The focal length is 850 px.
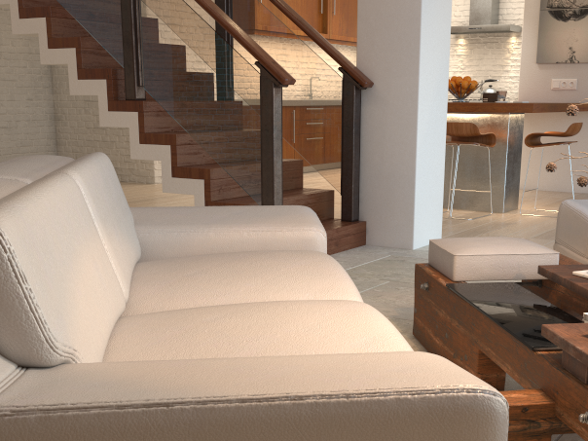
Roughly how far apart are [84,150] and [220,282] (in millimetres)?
8154

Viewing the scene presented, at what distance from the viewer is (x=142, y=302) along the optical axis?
2.39 m

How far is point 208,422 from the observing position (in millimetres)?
1189

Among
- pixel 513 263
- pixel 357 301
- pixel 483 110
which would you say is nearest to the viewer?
pixel 357 301

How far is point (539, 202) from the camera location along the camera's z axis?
8081 millimetres

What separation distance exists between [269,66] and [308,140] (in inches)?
43.1

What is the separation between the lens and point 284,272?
2571mm

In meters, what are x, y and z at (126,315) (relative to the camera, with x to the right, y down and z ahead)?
(-0.46, 0.26, 2.34)

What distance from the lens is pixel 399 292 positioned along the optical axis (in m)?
4.25

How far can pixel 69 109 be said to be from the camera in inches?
406

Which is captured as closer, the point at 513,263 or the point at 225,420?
the point at 225,420

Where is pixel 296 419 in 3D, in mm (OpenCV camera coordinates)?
(3, 286, 1202)

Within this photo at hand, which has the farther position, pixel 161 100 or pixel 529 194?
pixel 529 194

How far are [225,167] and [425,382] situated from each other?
12.7 ft

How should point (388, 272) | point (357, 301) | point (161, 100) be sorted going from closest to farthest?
point (357, 301)
point (388, 272)
point (161, 100)

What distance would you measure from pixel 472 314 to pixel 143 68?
10.6 ft

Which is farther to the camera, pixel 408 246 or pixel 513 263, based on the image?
pixel 408 246

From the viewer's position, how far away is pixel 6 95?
9.89 meters

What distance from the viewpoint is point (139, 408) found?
1187 millimetres

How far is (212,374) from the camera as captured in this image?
53.8 inches

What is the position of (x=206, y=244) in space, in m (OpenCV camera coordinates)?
(-0.31, 0.09, 3.10)

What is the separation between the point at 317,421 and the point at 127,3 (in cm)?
447

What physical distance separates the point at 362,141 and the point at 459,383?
4.41 metres
